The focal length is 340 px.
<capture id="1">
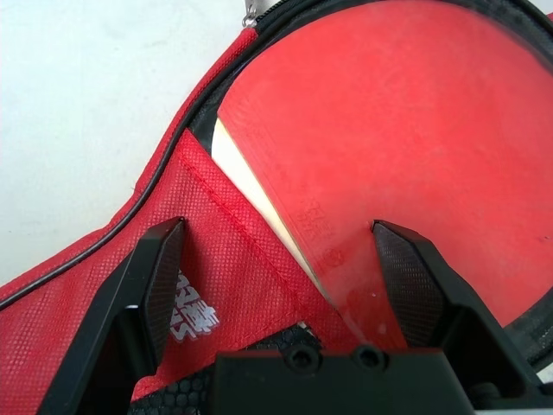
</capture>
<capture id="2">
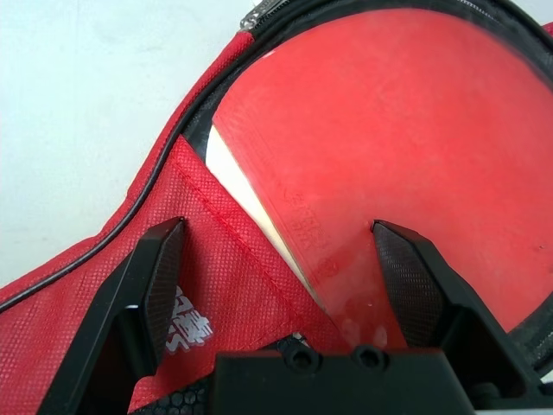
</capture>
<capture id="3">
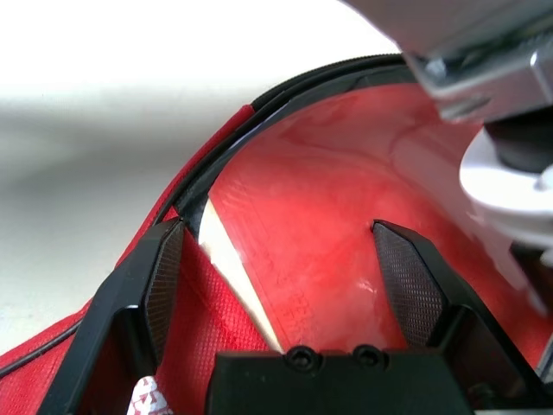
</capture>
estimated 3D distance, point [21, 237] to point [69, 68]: 0.07 m.
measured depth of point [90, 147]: 0.13 m.
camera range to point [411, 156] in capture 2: 0.13 m.
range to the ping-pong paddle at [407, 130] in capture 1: 0.13 m.
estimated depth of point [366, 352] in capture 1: 0.06 m.
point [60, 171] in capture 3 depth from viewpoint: 0.13 m.
